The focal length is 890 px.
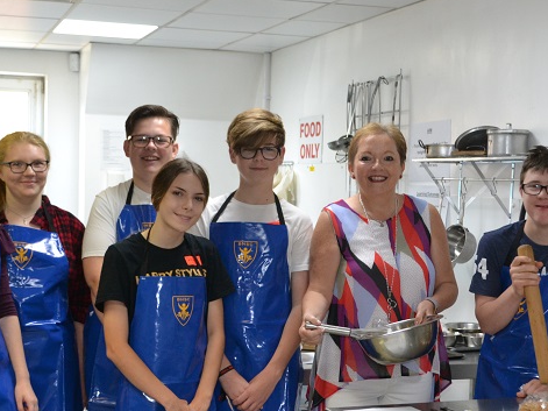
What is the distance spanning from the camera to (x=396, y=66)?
4.78 metres

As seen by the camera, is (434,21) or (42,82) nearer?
(434,21)

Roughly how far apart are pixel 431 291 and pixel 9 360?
1070 millimetres

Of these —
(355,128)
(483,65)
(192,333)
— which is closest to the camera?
(192,333)

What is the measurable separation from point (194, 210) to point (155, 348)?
13.3 inches

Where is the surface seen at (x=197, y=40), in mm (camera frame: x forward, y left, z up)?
(6047, 521, 1121)

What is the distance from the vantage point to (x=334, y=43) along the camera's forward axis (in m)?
5.49

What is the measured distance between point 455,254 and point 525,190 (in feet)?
5.52

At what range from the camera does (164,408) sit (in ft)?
6.74

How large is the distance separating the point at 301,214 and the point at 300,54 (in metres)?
3.81

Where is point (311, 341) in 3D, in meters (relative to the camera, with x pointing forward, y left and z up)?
(2.09, -0.09, -0.32)

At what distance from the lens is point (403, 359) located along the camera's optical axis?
6.92ft

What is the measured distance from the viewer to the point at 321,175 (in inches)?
224

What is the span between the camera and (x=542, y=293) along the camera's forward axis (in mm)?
2237

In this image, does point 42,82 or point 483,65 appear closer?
point 483,65

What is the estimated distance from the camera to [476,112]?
13.5 feet

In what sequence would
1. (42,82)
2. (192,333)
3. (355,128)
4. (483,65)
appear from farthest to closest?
(42,82) → (355,128) → (483,65) → (192,333)

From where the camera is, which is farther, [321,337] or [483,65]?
[483,65]

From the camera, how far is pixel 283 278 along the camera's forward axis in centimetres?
226

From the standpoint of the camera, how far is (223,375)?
7.17 feet

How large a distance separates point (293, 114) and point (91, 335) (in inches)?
156

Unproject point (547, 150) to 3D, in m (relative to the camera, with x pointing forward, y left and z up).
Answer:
(2.27, -0.70, 0.14)

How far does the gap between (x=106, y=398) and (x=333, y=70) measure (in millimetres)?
3621
